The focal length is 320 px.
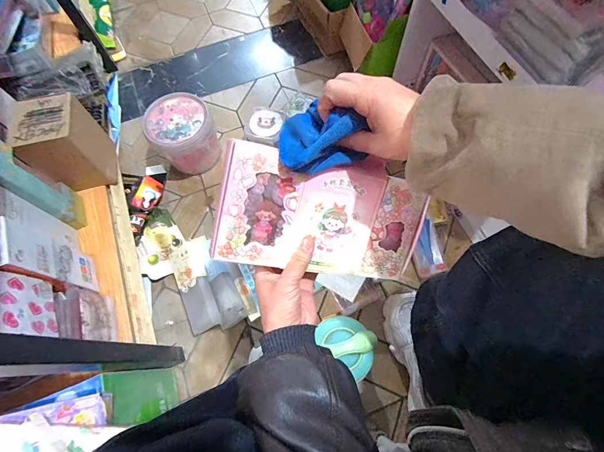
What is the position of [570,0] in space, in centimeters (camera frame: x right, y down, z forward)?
(35.1, -29.5, 41.7)

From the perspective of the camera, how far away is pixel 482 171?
0.795 ft

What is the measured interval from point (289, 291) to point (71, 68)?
2.479 feet

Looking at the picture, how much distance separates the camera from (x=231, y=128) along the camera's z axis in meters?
0.859

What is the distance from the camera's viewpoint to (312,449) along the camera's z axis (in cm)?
26.4

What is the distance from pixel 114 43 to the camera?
3.111 feet

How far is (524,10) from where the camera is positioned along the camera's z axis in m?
0.460

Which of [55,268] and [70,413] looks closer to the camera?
[70,413]

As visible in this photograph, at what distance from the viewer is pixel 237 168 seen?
0.317 metres

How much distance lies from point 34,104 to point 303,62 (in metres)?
0.667

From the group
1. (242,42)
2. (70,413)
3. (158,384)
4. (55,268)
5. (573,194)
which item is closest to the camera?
(573,194)

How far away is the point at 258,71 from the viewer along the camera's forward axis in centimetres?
93.5

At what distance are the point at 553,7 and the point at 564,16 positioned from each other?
0.83 inches

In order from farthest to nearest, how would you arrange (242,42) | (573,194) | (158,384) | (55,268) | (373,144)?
(242,42), (158,384), (55,268), (373,144), (573,194)

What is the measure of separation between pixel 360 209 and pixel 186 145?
49.1cm

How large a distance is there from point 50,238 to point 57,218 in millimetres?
77

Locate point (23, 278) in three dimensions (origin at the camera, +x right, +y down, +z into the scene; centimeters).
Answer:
(-38.3, 7.2, 44.0)

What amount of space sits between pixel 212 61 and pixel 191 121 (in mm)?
356

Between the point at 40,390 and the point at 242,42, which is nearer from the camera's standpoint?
the point at 40,390

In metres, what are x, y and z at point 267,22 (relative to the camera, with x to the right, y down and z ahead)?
(-0.109, -0.637, 0.999)

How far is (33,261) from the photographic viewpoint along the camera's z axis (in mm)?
452

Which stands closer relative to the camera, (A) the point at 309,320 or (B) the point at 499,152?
(B) the point at 499,152

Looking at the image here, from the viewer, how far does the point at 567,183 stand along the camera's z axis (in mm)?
214
